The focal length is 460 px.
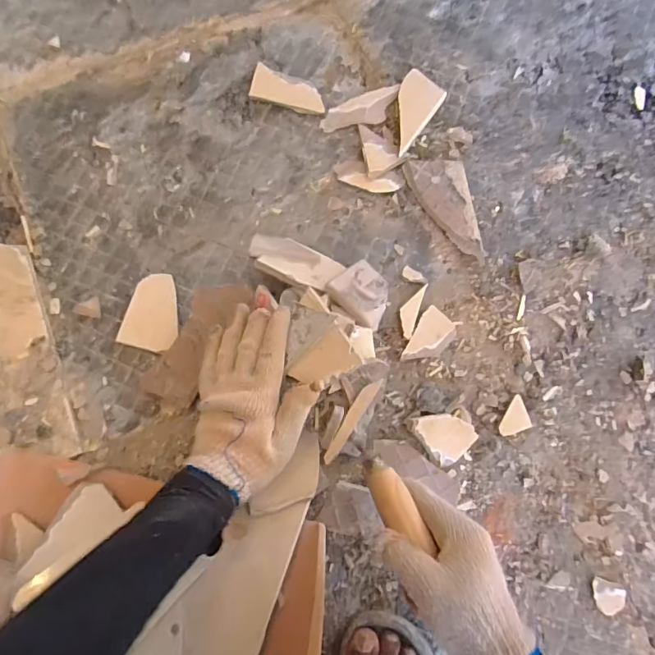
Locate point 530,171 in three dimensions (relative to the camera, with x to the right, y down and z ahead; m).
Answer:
(0.270, -0.208, 0.613)

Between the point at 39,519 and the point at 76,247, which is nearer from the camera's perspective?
the point at 39,519

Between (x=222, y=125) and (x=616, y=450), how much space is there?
2.099 feet

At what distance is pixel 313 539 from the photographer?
486mm

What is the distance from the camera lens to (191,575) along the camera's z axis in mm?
446

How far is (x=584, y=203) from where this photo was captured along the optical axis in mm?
603

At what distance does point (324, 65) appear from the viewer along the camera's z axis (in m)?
0.645

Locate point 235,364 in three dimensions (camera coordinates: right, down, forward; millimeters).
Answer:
(-91, 36, 455)

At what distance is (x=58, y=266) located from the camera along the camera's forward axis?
56.5cm

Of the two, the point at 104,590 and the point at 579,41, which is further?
the point at 579,41

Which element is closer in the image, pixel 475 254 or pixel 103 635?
pixel 103 635

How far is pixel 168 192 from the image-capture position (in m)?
0.594

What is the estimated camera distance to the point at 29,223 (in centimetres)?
57.7

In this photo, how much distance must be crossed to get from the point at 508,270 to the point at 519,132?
20.0 centimetres

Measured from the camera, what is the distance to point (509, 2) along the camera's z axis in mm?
673

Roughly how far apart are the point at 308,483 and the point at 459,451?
0.176m

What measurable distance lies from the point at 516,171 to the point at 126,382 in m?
0.560

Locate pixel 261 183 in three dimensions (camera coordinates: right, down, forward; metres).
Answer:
(-0.086, -0.188, 0.603)

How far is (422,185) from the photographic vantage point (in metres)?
0.591

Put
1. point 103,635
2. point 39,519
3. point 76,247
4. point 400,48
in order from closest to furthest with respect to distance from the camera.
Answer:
point 103,635 → point 39,519 → point 76,247 → point 400,48

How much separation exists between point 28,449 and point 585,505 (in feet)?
2.054

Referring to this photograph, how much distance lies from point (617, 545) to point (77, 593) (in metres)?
0.540

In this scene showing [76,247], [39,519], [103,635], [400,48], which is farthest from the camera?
[400,48]
